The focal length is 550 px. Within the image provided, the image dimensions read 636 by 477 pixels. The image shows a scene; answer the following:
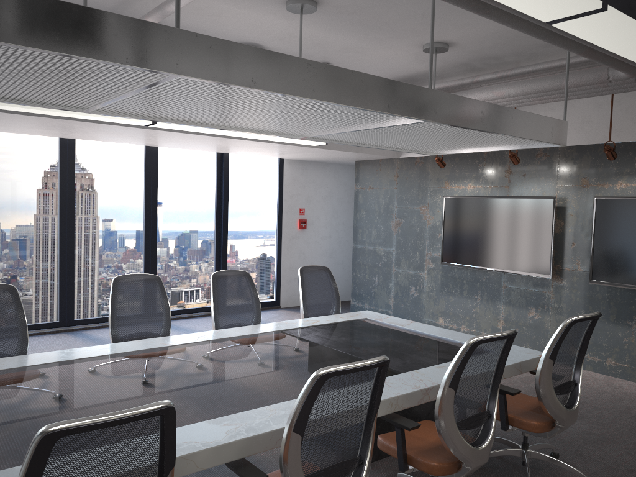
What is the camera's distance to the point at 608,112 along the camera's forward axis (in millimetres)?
5991

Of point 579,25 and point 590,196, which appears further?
point 590,196

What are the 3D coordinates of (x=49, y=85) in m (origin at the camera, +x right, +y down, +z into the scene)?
(-1.32, -0.75, 2.71)

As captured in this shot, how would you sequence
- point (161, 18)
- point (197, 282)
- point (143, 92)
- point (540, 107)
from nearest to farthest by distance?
point (143, 92), point (161, 18), point (540, 107), point (197, 282)

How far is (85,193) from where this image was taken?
745 cm

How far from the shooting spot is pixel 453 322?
7.66 metres

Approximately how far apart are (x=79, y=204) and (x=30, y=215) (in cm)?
61

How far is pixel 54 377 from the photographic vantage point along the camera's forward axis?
312cm

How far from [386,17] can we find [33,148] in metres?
4.90

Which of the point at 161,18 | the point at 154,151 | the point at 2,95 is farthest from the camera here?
the point at 154,151

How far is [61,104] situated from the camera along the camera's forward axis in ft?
10.7

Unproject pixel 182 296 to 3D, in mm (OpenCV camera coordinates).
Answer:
(-2077, 889, 8430)

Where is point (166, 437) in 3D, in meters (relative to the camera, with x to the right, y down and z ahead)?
(-0.48, 0.62, 1.73)

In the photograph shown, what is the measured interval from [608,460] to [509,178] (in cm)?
382

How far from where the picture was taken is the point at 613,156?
17.7 ft

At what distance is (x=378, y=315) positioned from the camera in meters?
5.20

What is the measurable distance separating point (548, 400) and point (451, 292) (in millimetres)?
4365

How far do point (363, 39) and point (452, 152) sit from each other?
136cm

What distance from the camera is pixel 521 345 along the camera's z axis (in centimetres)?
685

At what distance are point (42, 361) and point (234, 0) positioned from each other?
2970 mm

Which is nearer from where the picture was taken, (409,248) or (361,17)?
(361,17)

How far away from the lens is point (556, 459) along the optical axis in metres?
3.58

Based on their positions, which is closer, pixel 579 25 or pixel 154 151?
pixel 579 25
